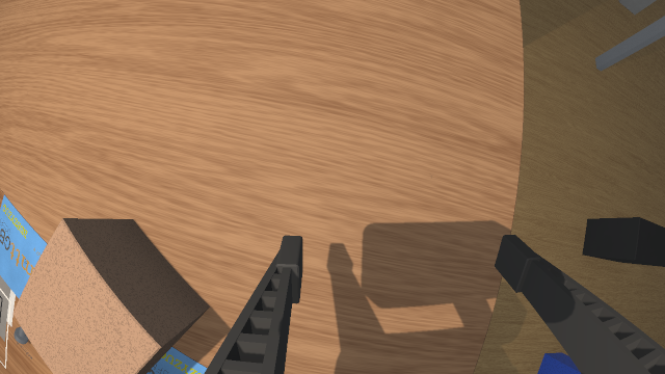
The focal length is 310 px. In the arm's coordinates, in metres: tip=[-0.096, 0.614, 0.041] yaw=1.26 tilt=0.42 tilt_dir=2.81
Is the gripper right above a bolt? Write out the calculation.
Bolt: at (20, 336)
Where the gripper would land: (376, 241)
Offset right in the image ≈ -0.297 m
Offset up in the image ≈ -0.107 m
Image right, in the arm's axes = (cos(yaw), sin(yaw)) = (cos(1.26), sin(1.26)) = (0.306, 0.952)
Image up, in the arm's axes = (-sin(yaw), cos(yaw)) = (-0.952, 0.306)
Move = offset right × image right + offset up × image up = -0.297 × (0.306, 0.952) + (-0.107) × (-0.952, 0.306) = (0.011, -0.315) m
New position = tip + move = (-0.096, 0.614) + (0.011, -0.315) = (-0.085, 0.299) m
Length of the move = √(0.011² + (-0.315)²) = 0.315 m
Lined up (within 0.02 m)? 0.315 ≥ 0.02, so no
